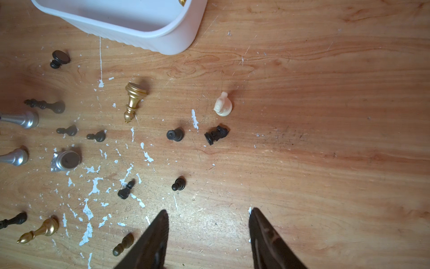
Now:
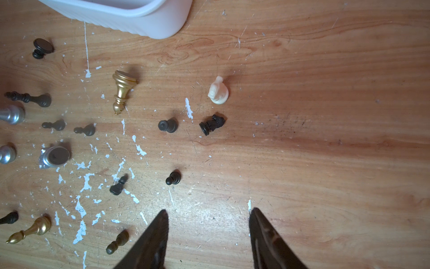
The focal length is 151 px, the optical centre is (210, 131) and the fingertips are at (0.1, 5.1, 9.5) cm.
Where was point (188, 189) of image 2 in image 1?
[192, 195]
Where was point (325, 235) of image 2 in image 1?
[321, 242]
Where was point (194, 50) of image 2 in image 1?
[201, 65]
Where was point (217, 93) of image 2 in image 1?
[222, 107]
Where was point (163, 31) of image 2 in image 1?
[174, 49]
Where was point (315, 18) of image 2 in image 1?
[312, 41]
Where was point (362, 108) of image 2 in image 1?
[355, 124]
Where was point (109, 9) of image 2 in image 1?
[127, 31]
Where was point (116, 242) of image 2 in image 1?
[122, 244]
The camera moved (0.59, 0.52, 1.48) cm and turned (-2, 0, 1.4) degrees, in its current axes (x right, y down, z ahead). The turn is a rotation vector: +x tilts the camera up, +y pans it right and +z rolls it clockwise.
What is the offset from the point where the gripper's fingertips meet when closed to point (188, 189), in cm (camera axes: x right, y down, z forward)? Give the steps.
In image 1: (192, 195)
Lens distortion: small
With the camera's turn undone = (192, 195) rotated by (2, 0, -1.4) degrees = (194, 189)
Parallax in x = 194 - 188 = 6 px, too small to triangulate
Depth ≈ 20.5 cm
Right of the camera ≈ -2.9 cm
Down from the camera ≈ 7.4 cm
From the fingertips = (right, down, depth) - fingertips = (-2.9, 7.4, 20.5) - (0.1, 5.1, 9.5) = (-3.0, 2.3, 11.0) cm
Would closing now pinch that exact spot? no
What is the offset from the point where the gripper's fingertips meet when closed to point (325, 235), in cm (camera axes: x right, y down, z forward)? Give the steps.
In image 1: (321, 242)
Lens distortion: small
With the camera's turn undone = (321, 242) rotated by (2, 0, -1.4) degrees = (321, 231)
Parallax in x = 321 - 325 = -4 px, too small to triangulate
Depth ≈ 17.5 cm
Right of the camera ≈ 13.4 cm
Down from the camera ≈ 11.2 cm
From the fingertips = (right, down, depth) - fingertips = (13.4, 11.2, 17.5) - (0.1, 5.1, 9.5) = (13.3, 6.1, 8.0) cm
Would closing now pinch that exact spot? no
